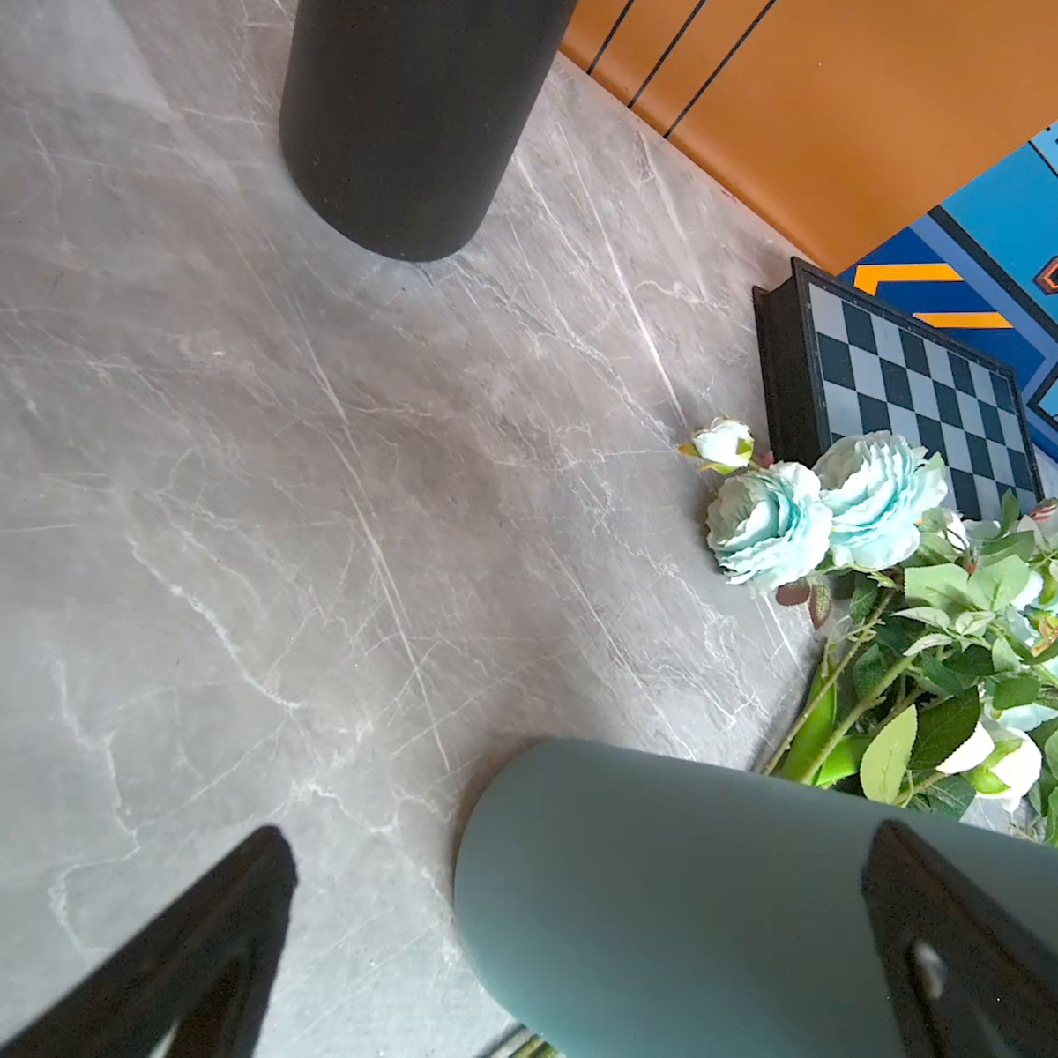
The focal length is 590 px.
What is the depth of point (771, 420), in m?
0.420
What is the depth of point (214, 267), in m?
0.252
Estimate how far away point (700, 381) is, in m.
0.392
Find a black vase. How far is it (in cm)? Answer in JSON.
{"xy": [411, 78], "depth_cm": 21.6}
